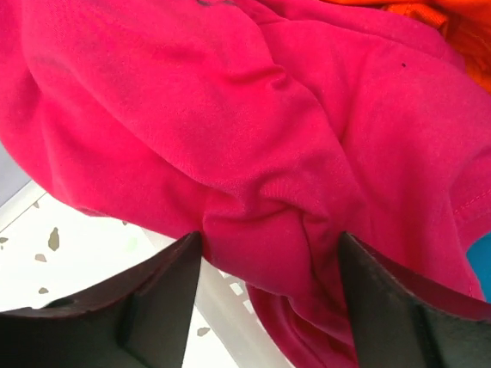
Someone directly behind the camera, looking where it looks, wants to face the orange t-shirt at pixel (472,26). Should they turn right or left?
right

To move the orange t-shirt at pixel (472,26) toward the middle of the image, do I slide it left or right?
left

